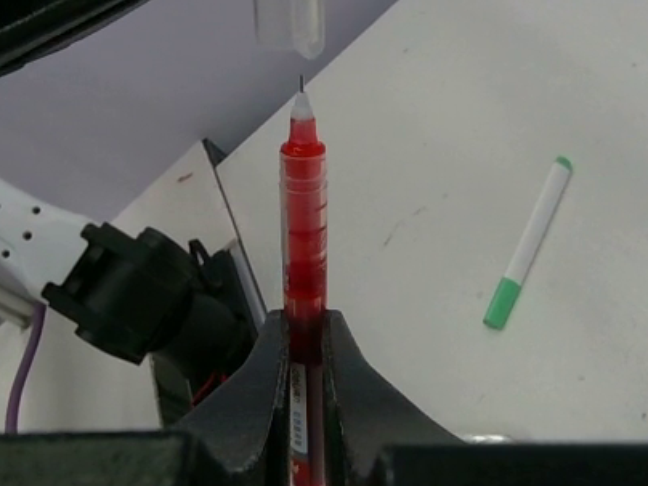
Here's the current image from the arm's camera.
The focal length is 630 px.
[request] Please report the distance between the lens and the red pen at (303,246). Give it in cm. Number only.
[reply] 12.9
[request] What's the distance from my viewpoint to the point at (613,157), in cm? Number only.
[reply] 39.8
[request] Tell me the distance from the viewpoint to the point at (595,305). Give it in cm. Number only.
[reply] 35.6
